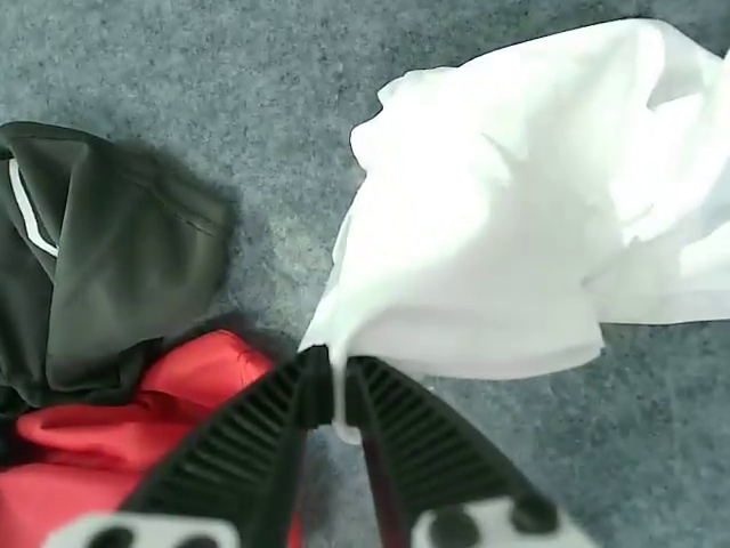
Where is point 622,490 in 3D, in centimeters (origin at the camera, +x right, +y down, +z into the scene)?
(13.0, 10.8, 25.9)

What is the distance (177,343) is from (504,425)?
0.577 ft

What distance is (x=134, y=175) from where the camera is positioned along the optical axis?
0.250 m

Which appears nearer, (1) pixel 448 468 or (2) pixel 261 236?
(1) pixel 448 468

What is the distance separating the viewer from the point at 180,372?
257 millimetres

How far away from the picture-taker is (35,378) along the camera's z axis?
0.242m

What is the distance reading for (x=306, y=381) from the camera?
11.8 centimetres

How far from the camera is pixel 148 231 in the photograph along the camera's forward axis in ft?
0.794

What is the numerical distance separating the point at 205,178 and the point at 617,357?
0.746ft

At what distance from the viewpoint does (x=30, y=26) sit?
0.278 m

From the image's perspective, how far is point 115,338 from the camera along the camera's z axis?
0.790ft

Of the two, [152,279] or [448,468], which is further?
[152,279]

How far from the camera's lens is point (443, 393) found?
26.4cm

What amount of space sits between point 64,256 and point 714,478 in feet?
1.057

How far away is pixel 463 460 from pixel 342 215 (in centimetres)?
18.5

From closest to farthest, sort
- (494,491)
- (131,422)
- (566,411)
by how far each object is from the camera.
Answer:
(494,491) → (131,422) → (566,411)

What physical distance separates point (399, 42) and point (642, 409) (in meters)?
0.216

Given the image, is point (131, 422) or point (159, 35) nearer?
point (131, 422)

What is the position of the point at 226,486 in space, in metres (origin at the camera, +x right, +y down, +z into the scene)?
(-0.023, 0.035, 0.086)

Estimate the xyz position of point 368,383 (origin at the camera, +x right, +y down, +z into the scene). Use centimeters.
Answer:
(0.1, 2.5, 11.8)

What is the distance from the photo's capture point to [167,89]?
10.66 inches

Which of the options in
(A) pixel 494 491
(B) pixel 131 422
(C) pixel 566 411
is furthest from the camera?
(C) pixel 566 411

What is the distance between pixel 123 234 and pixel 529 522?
0.216 meters
